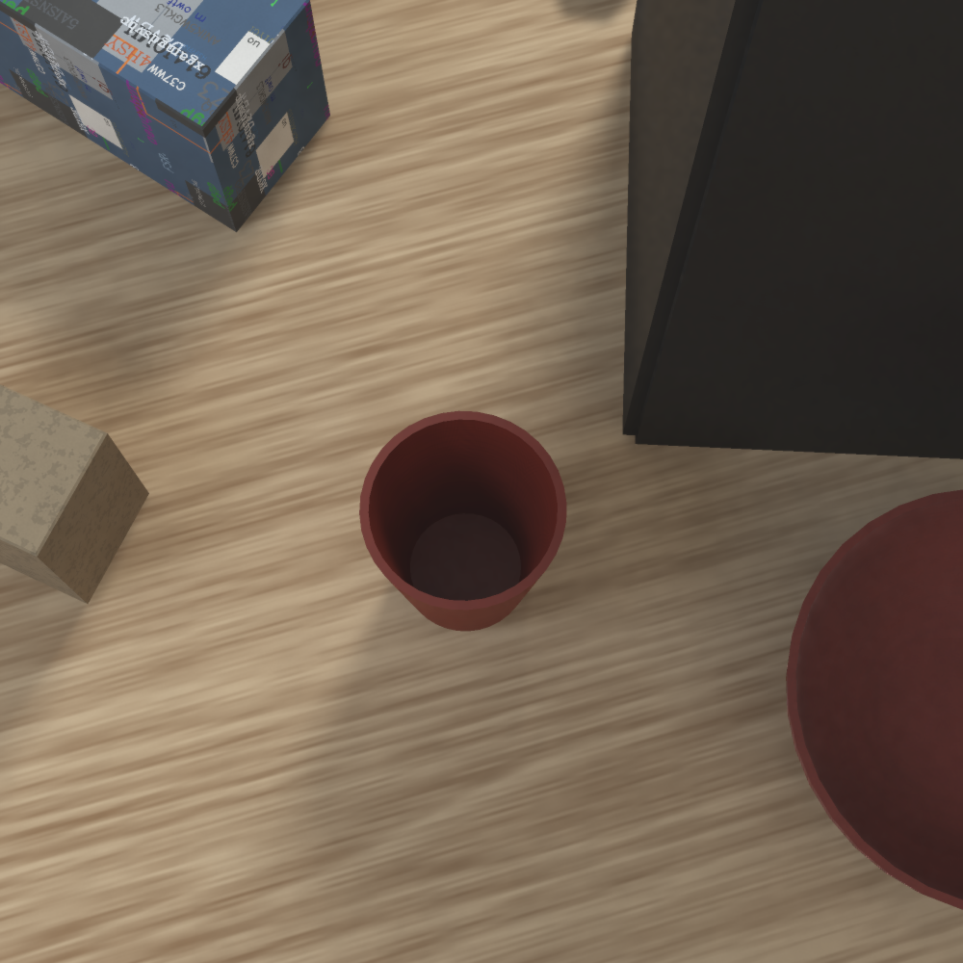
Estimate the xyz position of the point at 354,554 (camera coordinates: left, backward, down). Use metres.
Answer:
(0.047, -0.578, 0.027)

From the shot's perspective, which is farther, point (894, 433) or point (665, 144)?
point (894, 433)

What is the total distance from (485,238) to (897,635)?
0.220 metres

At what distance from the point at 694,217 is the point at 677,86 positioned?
46mm

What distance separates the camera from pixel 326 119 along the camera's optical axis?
634 millimetres

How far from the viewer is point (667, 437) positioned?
583mm

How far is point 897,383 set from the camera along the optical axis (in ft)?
1.705

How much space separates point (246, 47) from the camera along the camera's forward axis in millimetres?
552

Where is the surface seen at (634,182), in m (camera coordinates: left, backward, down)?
(-0.058, -0.592, -0.114)

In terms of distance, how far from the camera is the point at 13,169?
0.627 metres

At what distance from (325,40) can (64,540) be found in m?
0.249

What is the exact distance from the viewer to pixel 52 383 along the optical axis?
1.965 feet

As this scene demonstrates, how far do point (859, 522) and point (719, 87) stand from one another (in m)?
0.261

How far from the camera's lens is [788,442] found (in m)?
0.581

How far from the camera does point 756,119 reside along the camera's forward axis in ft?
1.200

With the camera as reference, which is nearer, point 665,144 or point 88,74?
point 665,144

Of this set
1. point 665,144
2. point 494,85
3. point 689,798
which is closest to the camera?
point 665,144
